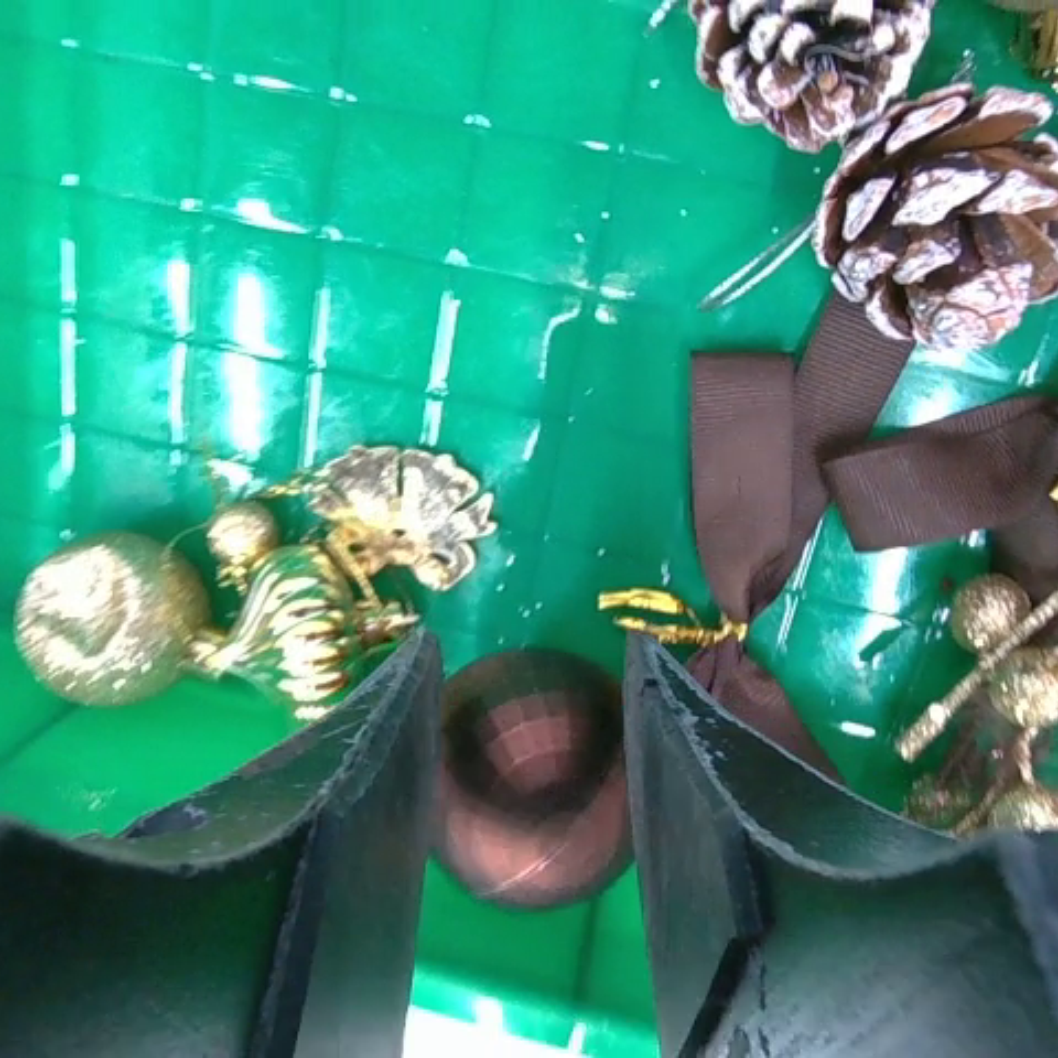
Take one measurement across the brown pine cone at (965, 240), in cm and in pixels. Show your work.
Actual span ≈ 3.7 cm
Edges: (897, 107), (1010, 329)
Span in pixels = √((1010 − 897)² + (329 − 107)²) = 249 px
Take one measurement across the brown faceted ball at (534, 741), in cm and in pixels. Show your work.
Actual span ≈ 4.1 cm
Edges: (534, 649), (534, 907)
Span in pixels = 907 − 649 = 258 px
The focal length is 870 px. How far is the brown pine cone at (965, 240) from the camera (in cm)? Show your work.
Distance from the camera = focal length × actual span / span in pixels = 870 × 3.7 / 249 = 12.9 cm
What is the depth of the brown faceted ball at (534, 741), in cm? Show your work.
Distance from the camera = focal length × actual span / span in pixels = 870 × 4.1 / 258 = 13.8 cm
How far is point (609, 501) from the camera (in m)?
0.177
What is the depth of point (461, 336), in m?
0.172
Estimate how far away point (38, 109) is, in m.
0.172
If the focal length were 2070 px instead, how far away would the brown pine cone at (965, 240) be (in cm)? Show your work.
Distance from the camera = focal length × actual span / span in pixels = 2070 × 3.7 / 249 = 30.8 cm
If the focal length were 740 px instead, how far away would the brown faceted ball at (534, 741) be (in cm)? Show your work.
Distance from the camera = focal length × actual span / span in pixels = 740 × 4.1 / 258 = 11.8 cm
